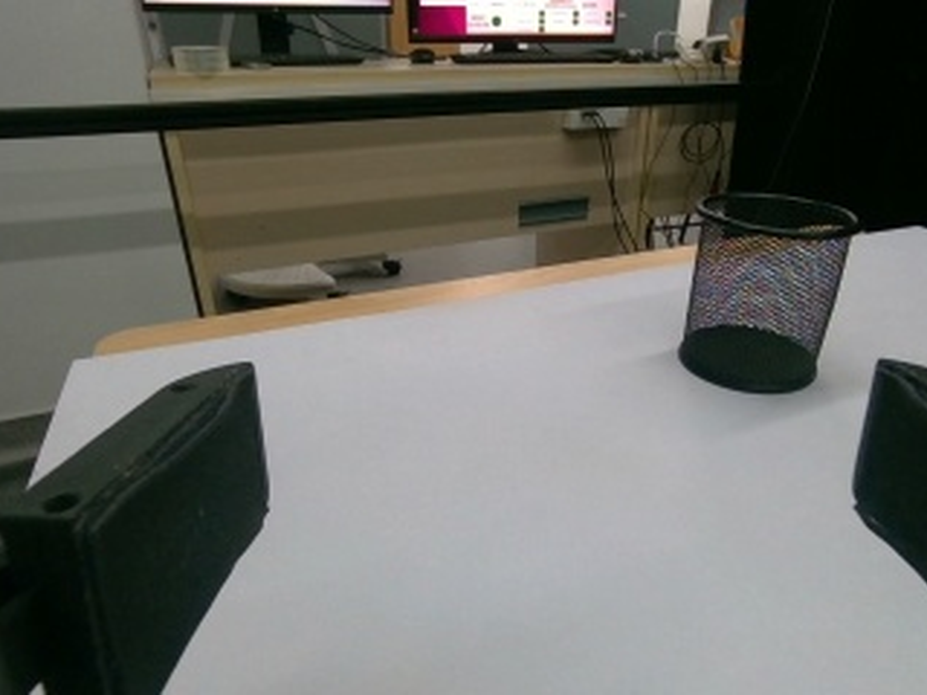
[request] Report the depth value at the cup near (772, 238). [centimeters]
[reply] roughly 32.8 cm
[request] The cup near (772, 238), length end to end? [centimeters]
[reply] roughly 12.4 cm
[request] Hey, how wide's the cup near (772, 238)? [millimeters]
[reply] roughly 75 mm
